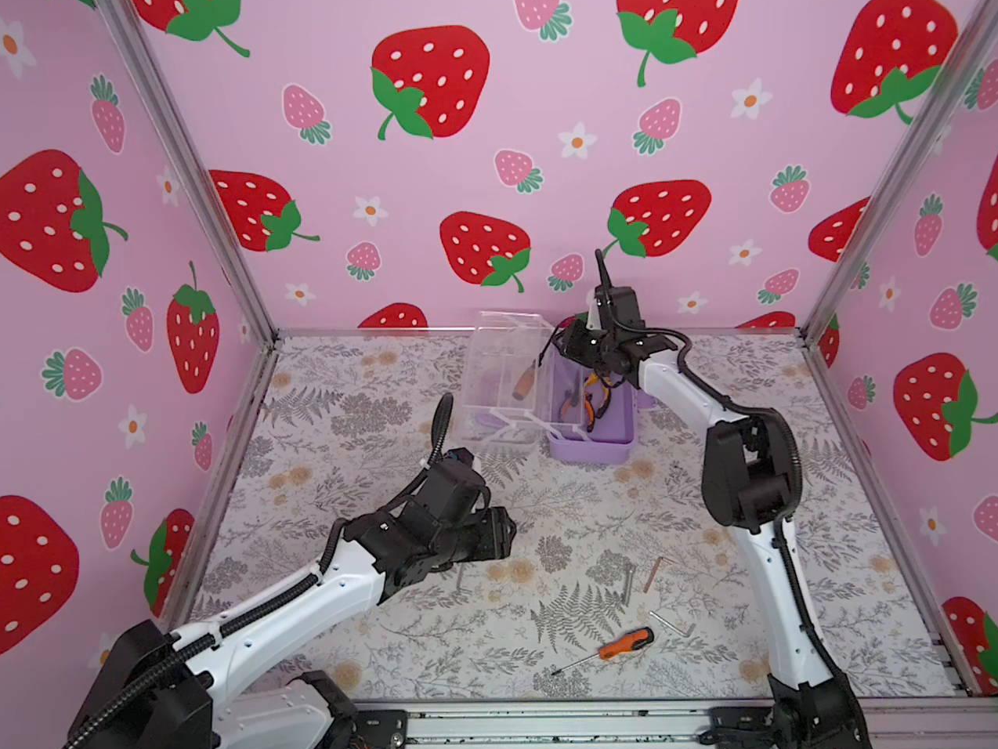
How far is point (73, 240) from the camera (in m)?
0.73
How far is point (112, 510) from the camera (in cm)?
79.6
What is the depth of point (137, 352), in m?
0.85
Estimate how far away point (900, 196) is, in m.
0.99
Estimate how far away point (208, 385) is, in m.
1.05
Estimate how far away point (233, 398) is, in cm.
117.5
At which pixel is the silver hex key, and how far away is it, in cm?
(659, 618), 85.7 cm
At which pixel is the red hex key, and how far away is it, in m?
(649, 583), 0.894 m
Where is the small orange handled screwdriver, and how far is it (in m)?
(645, 635), 0.825 m
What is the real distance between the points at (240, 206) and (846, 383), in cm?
122.1
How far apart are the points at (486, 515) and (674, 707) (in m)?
0.39
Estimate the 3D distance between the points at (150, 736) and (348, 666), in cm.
44.3
